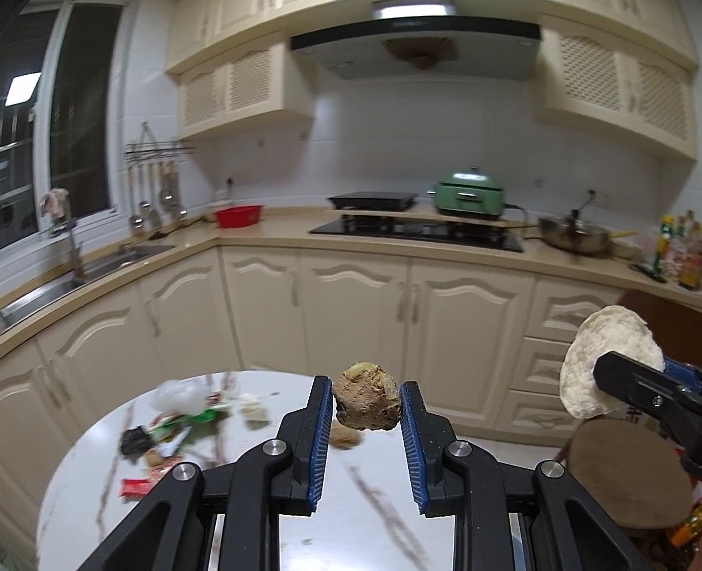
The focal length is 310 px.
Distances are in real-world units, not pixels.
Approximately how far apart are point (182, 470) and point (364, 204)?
1116 mm

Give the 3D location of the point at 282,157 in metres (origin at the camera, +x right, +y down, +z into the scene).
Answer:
(-0.389, -0.728, 1.681)

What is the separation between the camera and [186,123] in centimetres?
151.4

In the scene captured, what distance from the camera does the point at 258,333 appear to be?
1.381 m

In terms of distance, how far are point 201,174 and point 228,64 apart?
724 mm

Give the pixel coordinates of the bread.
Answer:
(591, 359)

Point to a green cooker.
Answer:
[470,193]

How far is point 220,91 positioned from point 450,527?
188.3 cm

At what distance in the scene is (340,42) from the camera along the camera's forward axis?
94.7cm

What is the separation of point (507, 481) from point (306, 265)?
44.36 inches

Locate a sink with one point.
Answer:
(90, 271)

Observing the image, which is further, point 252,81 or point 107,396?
point 252,81

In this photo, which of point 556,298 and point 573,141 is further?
point 573,141

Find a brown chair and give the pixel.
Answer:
[627,471]

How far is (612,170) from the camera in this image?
104.0 cm

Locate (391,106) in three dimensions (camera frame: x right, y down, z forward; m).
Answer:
(0.186, -0.873, 1.370)

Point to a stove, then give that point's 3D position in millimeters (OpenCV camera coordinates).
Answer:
(413, 233), at (217, -183, 1095)

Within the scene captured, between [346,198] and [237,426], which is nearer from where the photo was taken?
[237,426]

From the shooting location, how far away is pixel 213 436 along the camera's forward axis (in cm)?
36.5

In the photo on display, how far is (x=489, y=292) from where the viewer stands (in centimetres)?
93.6

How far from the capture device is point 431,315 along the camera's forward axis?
3.419ft

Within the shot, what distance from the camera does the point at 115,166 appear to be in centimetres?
124.2

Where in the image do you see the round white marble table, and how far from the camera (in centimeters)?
(363, 535), 23.5 centimeters
